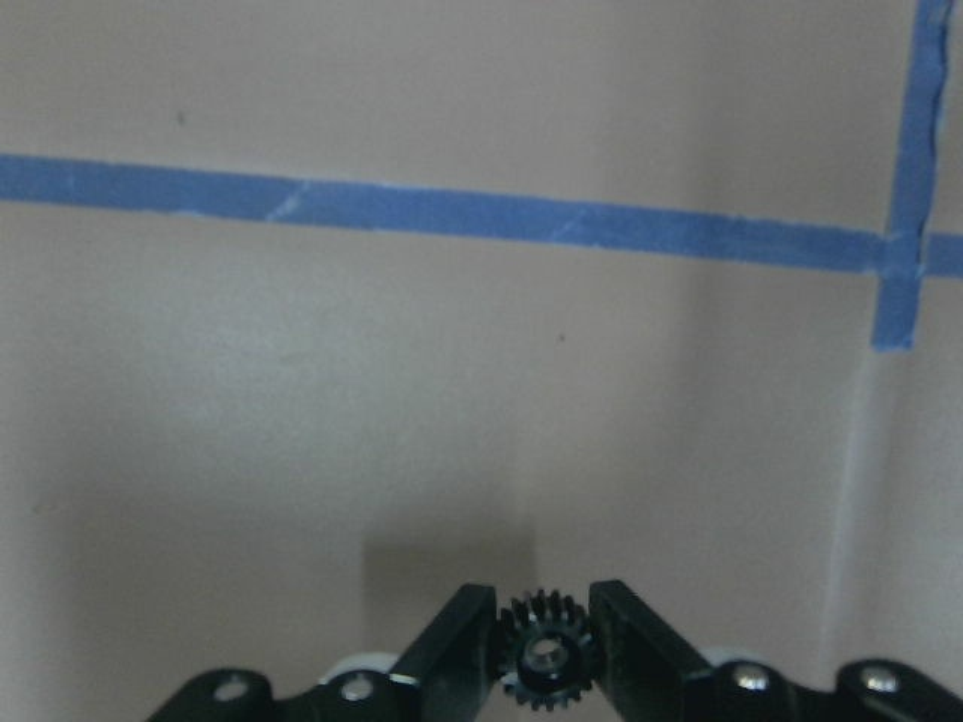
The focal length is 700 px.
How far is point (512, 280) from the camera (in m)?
0.158
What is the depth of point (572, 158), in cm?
15.6
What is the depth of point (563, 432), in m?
0.162
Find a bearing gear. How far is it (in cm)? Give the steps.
Position in the image: (557, 673)
Opposite edges: (502, 649), (595, 652)
Span in the image = sqrt((595 - 502)^2 + (652 - 649)^2) = 93 px
Actual span ≈ 1.7 cm
Depth = focal length * actual span / span in the image = 700 * 1.7 / 93 = 12.8 cm
